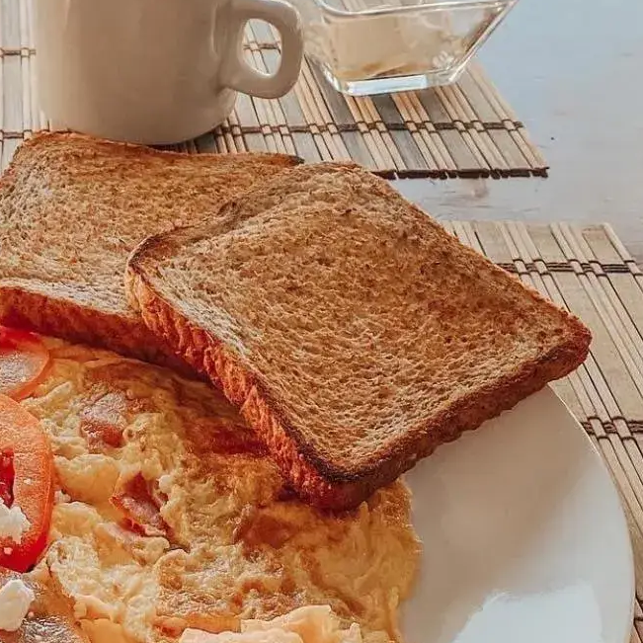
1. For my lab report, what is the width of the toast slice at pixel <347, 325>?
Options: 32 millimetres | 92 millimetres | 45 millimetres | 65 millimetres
92 millimetres
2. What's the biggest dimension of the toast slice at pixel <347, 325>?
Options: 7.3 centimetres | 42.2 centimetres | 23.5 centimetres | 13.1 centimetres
13.1 centimetres
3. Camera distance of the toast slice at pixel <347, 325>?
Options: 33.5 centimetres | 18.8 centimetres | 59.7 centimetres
59.7 centimetres
